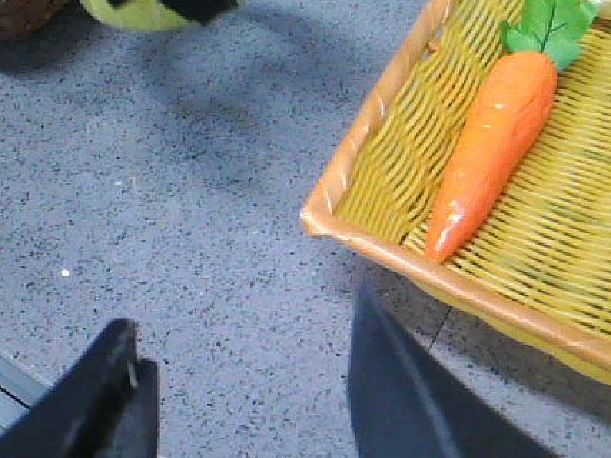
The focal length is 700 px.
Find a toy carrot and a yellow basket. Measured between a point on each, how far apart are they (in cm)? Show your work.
Toy carrot: pixel (511, 109), depth: about 36.8 cm
Yellow basket: pixel (580, 264), depth: about 34.6 cm
Difference across the image: about 8.1 cm
Depth difference = 36.8 - 34.6 = 2.2 cm
Distance = sqrt(difference across the image^2 + depth difference^2) = sqrt(8.1^2 + 2.2^2) = 8.4 cm
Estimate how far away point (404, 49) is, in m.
0.370
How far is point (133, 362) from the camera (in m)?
0.099
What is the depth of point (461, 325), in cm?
33.6
